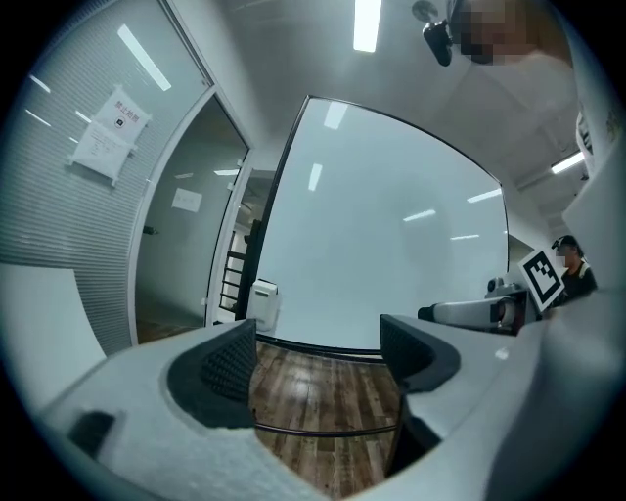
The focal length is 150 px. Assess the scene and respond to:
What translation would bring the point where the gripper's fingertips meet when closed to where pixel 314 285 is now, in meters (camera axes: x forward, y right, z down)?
(0.269, -0.011, 0.042)

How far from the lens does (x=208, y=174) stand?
1180 millimetres

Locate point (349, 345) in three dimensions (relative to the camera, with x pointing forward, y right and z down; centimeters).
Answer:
(36.7, 9.6, 27.4)

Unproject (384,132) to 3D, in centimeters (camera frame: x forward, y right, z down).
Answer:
(43.5, 25.7, -43.2)

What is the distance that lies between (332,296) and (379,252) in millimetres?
176

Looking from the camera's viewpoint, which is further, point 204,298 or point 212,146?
point 204,298

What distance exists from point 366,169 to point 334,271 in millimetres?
327

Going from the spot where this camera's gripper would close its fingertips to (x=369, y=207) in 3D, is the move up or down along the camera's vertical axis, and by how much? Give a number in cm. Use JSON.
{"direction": "up", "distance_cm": 17.1}

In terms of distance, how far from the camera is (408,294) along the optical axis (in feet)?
1.266

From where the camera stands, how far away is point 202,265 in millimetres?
1381

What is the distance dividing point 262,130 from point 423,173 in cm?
206.8

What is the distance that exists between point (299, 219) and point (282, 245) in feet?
0.273

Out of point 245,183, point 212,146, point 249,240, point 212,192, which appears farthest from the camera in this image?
point 245,183

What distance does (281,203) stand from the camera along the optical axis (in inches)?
15.46

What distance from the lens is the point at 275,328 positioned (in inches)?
14.24

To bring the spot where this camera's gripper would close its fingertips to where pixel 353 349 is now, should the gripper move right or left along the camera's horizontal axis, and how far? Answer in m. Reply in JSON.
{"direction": "right", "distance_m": 0.100}

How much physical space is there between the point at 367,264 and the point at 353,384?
0.494 m

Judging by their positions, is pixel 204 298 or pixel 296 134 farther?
pixel 204 298

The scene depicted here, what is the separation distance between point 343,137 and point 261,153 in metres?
1.825

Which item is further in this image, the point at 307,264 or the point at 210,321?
the point at 210,321

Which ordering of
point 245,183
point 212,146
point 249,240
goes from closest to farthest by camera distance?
point 249,240 → point 212,146 → point 245,183

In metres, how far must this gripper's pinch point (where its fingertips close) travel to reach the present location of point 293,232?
0.302

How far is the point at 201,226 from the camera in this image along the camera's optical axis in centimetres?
127.7

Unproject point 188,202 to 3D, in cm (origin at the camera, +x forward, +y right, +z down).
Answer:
(104.6, -113.5, -41.7)

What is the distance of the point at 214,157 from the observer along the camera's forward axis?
3.846ft

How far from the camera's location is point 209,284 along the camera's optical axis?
1481 mm

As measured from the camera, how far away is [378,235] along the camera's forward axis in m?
0.399
